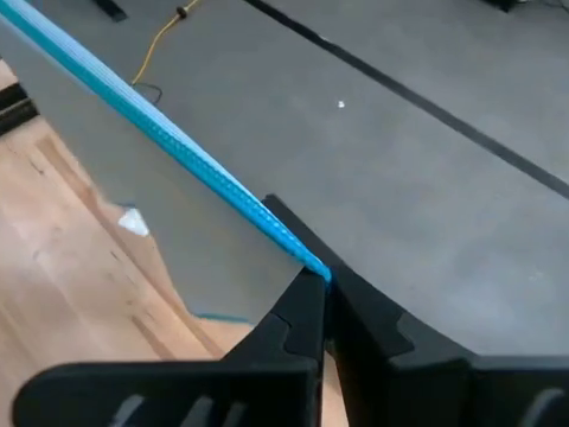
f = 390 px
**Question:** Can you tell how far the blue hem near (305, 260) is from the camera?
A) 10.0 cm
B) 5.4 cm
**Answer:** A) 10.0 cm

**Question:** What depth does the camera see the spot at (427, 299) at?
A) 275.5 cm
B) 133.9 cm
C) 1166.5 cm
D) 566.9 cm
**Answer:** B) 133.9 cm

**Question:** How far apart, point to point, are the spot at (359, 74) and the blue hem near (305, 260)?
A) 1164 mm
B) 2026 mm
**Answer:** B) 2026 mm

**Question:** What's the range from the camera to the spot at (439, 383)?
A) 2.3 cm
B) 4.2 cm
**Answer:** B) 4.2 cm

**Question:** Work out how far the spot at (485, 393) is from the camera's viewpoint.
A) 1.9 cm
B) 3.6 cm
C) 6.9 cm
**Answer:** B) 3.6 cm

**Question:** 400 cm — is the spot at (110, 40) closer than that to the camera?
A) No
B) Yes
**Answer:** B) Yes

